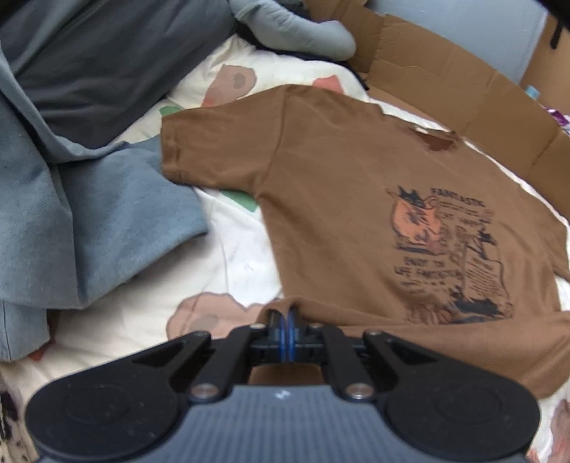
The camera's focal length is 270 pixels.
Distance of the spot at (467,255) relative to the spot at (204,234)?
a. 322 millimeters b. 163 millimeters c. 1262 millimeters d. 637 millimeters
a. 322 millimeters

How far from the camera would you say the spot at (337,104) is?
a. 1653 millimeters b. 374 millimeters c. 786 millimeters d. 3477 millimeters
b. 374 millimeters

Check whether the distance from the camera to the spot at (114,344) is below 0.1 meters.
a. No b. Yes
a. No

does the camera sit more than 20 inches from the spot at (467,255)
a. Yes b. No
b. No

